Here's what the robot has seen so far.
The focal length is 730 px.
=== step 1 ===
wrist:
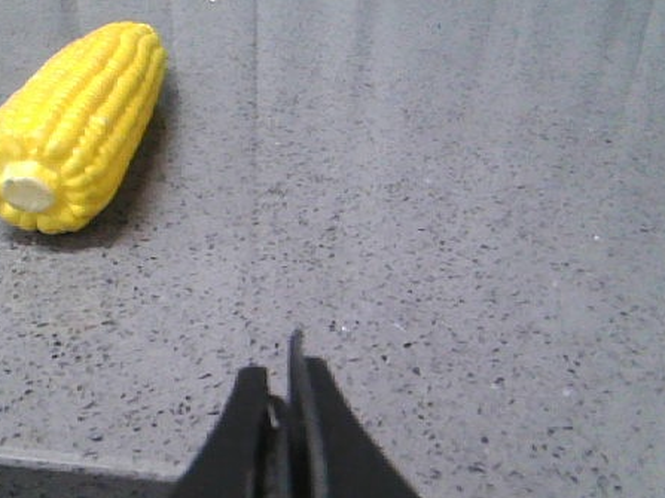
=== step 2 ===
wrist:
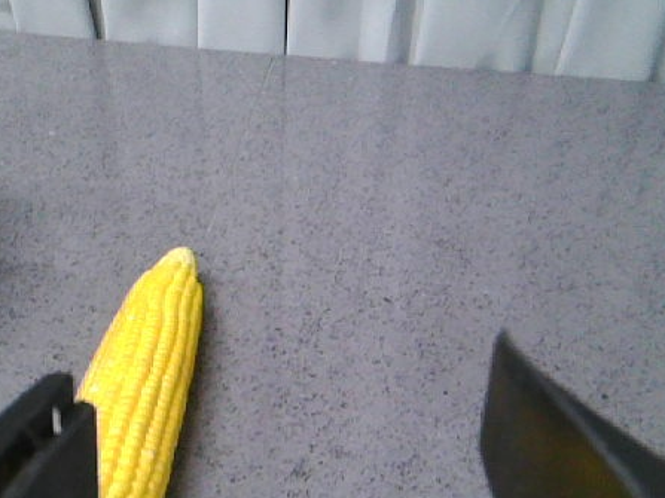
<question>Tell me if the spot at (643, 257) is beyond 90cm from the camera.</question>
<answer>no</answer>
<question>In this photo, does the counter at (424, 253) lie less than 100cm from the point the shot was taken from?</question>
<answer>yes</answer>
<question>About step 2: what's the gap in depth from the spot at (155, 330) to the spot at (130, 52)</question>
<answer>That's about 36.0cm.</answer>
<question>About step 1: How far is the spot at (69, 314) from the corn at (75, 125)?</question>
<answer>Roughly 6.7cm in a straight line.</answer>
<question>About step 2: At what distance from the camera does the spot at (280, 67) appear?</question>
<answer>The depth is 70.8cm.</answer>
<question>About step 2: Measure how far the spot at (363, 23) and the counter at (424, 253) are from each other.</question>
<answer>Just about 31.8cm.</answer>
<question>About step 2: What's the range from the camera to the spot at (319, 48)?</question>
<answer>Around 73.0cm.</answer>
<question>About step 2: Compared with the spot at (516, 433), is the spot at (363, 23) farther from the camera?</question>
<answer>yes</answer>
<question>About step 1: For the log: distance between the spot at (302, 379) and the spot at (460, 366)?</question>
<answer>Somewhere around 12.6cm.</answer>
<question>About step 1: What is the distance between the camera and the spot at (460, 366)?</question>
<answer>I'd estimate 22.3cm.</answer>
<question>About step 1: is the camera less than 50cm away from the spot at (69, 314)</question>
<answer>yes</answer>
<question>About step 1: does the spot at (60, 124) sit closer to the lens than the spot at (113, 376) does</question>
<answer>no</answer>
